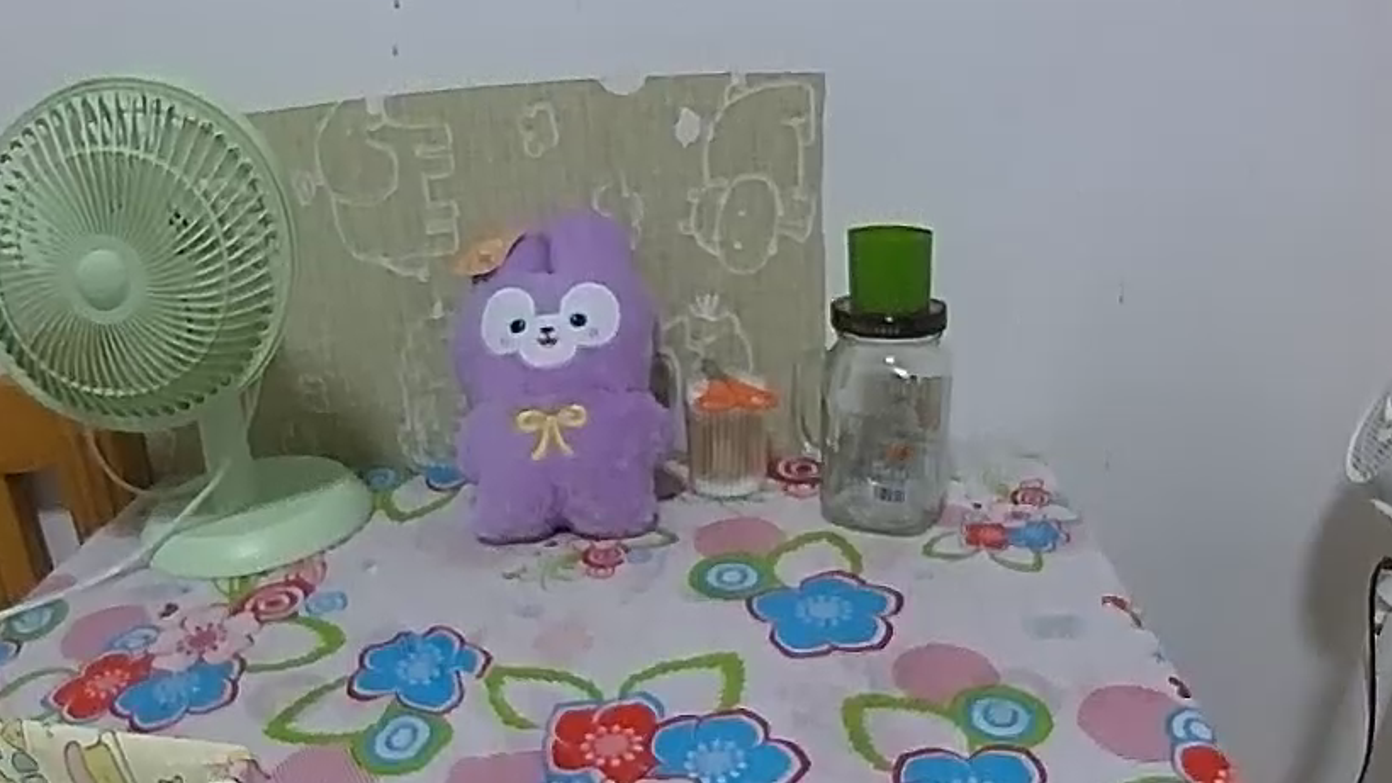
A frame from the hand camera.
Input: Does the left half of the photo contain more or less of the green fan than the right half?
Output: More
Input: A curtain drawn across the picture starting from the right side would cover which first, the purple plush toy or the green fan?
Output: The purple plush toy
